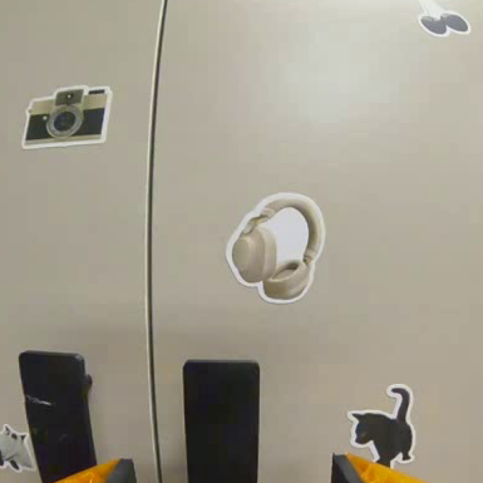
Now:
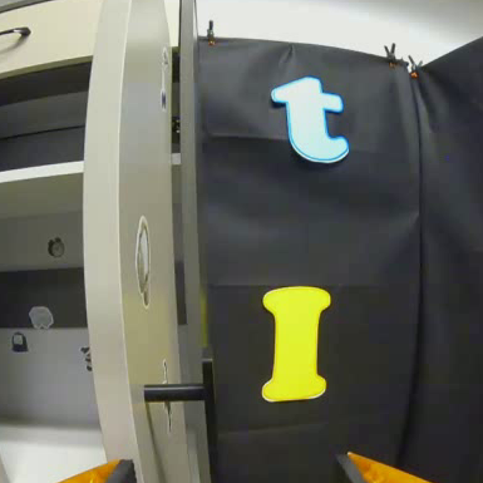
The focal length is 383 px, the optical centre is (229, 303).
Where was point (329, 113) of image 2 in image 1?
out of view
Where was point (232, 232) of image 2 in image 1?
hidden
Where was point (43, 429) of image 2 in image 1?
hidden
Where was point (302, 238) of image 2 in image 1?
out of view
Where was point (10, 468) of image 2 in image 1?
out of view
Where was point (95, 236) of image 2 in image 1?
moved
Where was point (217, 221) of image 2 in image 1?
hidden
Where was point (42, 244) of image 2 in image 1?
hidden
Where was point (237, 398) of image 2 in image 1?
hidden
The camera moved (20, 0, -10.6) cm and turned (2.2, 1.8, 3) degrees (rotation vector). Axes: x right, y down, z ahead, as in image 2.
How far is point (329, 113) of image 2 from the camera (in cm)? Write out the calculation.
Same point in image 1: out of view, so can't triangulate
Estimated depth ≈ 65.7 cm
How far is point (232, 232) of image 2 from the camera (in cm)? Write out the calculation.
Same point in image 1: hidden, so can't triangulate
Estimated depth ≈ 66.8 cm
